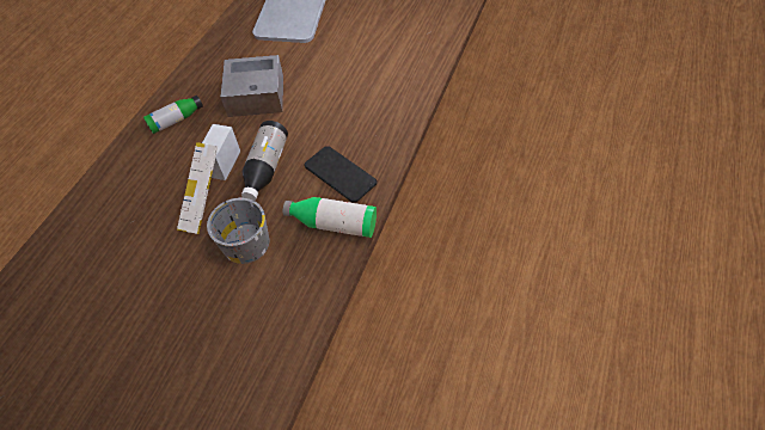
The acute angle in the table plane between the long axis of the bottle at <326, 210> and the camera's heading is 75 deg.
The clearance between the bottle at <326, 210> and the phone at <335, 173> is 32 mm.
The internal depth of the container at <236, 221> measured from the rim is 75 mm.
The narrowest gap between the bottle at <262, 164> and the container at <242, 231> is 39 mm.
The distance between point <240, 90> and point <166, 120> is 180 mm.
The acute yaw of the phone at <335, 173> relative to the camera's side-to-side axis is 42 deg.
